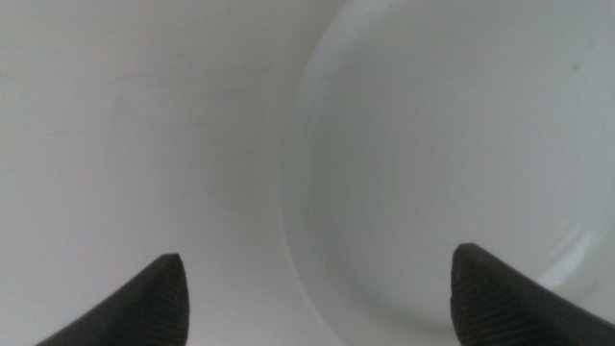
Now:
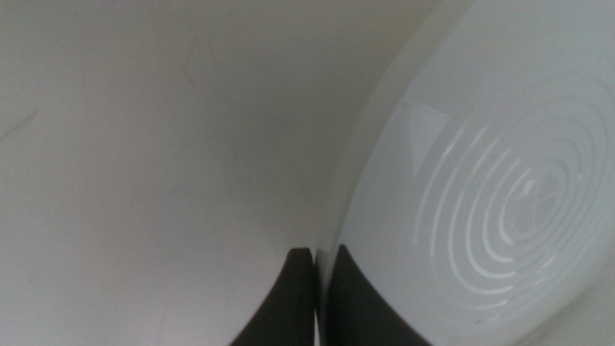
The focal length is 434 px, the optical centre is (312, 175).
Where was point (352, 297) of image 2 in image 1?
on the gripper
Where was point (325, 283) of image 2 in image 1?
on the gripper
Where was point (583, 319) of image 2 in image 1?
out of view
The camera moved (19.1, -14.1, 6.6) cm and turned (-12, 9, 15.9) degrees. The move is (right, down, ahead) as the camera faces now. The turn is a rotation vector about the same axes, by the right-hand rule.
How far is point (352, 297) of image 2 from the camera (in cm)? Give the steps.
Match in image 1: it moves with the camera, so can't triangulate
Estimated depth ≈ 8.9 cm
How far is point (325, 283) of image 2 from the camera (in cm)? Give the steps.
Match in image 1: it moves with the camera, so can't triangulate
Estimated depth ≈ 10.6 cm
